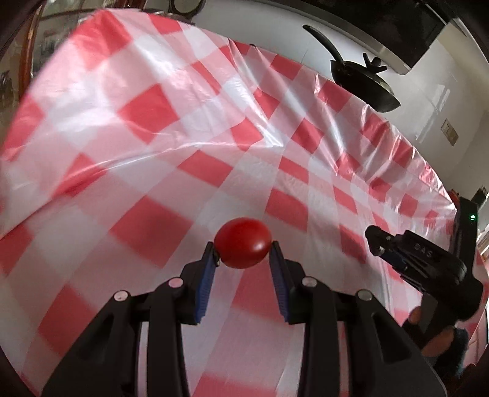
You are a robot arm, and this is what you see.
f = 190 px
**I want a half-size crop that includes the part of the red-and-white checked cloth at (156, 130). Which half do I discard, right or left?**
Right

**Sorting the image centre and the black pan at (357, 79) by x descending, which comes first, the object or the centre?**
The object

